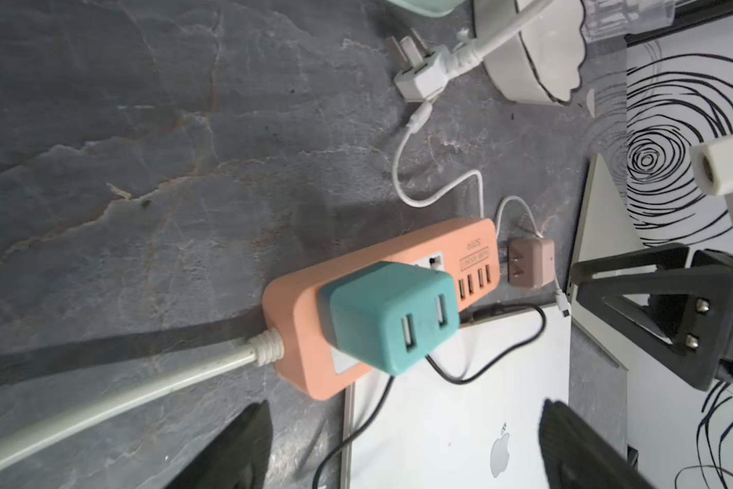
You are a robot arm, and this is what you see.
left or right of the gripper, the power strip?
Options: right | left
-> right
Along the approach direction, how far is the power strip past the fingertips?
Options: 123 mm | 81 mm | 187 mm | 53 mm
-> 123 mm
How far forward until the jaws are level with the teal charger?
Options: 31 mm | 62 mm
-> 31 mm
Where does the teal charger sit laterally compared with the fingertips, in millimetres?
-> 5 mm to the left
